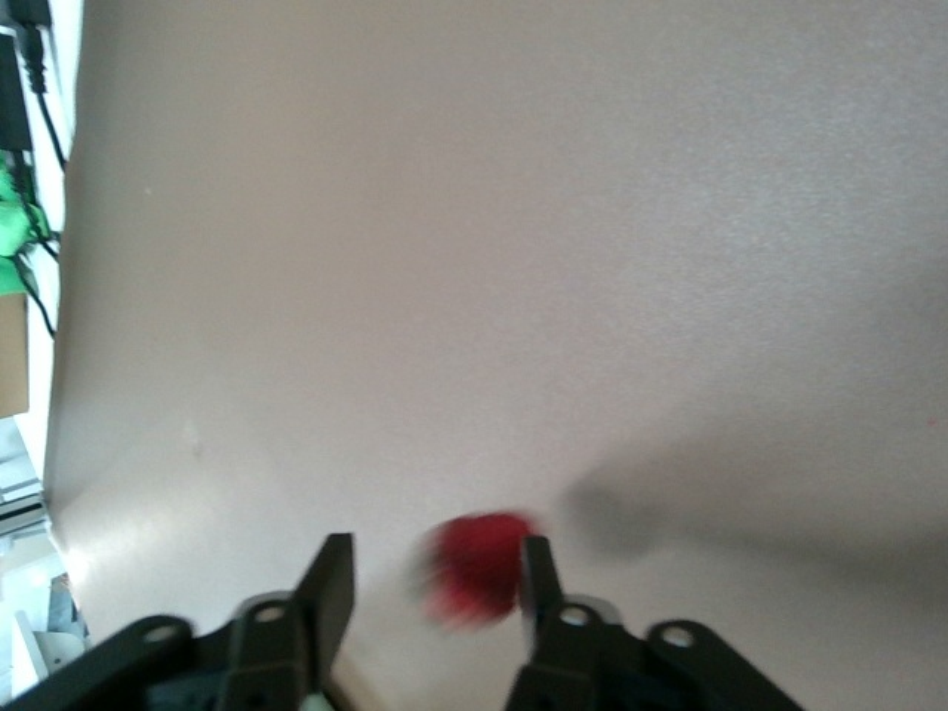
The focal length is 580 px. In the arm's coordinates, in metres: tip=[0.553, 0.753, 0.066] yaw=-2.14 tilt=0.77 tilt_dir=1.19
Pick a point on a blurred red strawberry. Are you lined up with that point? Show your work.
Blurred red strawberry: at (474, 569)
Where the gripper would land if lowered straight down: (440, 566)
Offset right in the picture: about 0.012 m
Offset up in the picture: about 0.003 m
Picture right, in the arm's axes = (cos(yaw), sin(yaw)) = (cos(-2.14), sin(-2.14)) = (-0.539, -0.842)
Picture up, in the arm's axes = (-sin(yaw), cos(yaw)) = (0.842, -0.539)
Move = offset right * picture right + offset up * picture up = 0.012 * (-0.539, -0.842) + 0.003 * (0.842, -0.539) = (-0.004, -0.012) m
New position = tip + move = (0.553, 0.753) + (-0.004, -0.012) = (0.549, 0.741) m
Length of the move = sqrt((-0.004)^2 + (-0.012)^2) = 0.013 m
Lined up (within 0.02 m)? 0.013 < 0.02, so yes
